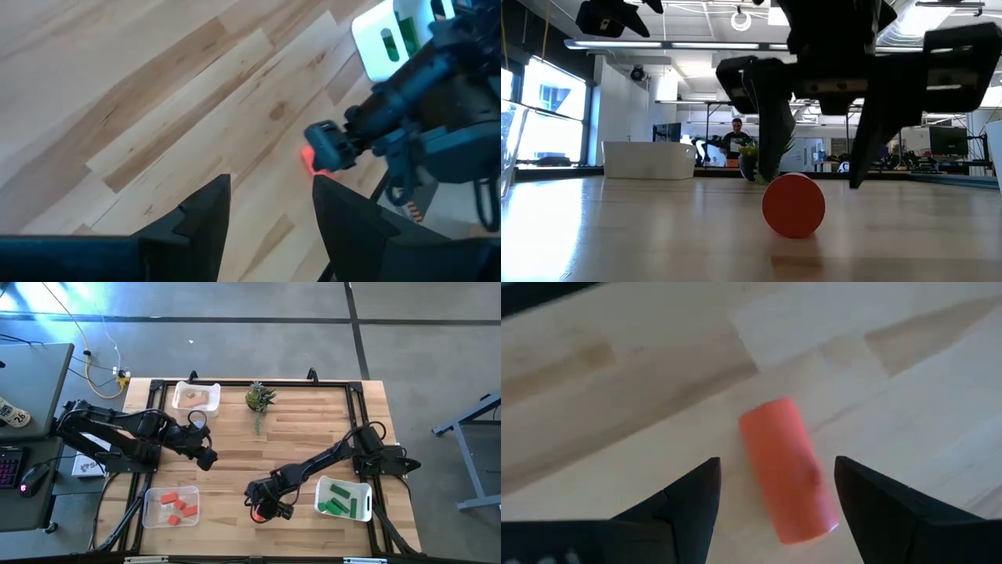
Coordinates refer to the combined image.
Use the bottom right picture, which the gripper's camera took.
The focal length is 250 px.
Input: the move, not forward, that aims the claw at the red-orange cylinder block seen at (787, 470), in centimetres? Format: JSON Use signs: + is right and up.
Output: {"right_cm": 0.5, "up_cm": -1.1}
